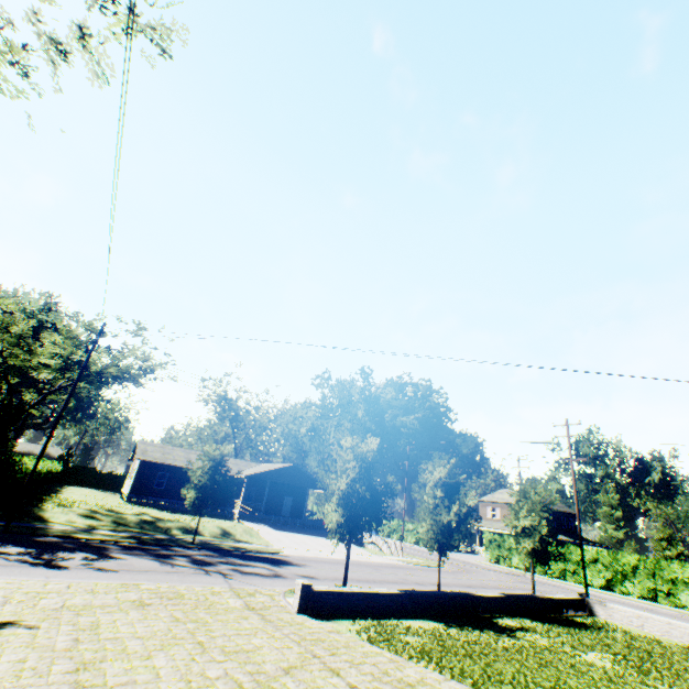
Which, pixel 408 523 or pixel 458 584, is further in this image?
pixel 408 523

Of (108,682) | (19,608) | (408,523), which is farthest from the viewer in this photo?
(408,523)

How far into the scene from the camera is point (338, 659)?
7.57 metres

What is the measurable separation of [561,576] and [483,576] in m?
14.0

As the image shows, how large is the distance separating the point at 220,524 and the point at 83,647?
1003 inches

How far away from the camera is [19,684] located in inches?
199

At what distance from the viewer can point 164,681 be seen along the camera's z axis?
18.5 ft

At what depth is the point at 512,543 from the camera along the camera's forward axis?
4058 cm

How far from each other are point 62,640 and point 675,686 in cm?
1505

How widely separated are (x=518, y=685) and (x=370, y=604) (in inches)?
277

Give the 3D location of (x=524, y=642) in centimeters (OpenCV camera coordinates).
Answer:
(645, 1073, 1255)

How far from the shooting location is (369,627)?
11500 mm

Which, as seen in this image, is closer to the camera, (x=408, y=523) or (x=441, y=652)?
(x=441, y=652)

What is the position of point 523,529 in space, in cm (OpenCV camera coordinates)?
(1173, 1228, 2304)

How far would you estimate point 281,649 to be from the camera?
784 cm

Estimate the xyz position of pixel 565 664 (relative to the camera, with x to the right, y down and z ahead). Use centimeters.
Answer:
(654, 952, 1037)

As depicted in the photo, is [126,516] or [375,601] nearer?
[375,601]

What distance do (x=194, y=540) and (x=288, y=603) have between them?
40.0 feet

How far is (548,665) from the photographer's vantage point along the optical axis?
9747mm

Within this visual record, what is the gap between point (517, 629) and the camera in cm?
1436

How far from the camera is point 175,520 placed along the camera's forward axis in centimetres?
2839

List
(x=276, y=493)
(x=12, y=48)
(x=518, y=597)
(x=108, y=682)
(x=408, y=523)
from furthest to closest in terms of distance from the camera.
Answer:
(x=408, y=523)
(x=276, y=493)
(x=518, y=597)
(x=12, y=48)
(x=108, y=682)

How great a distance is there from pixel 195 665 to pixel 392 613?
988 cm
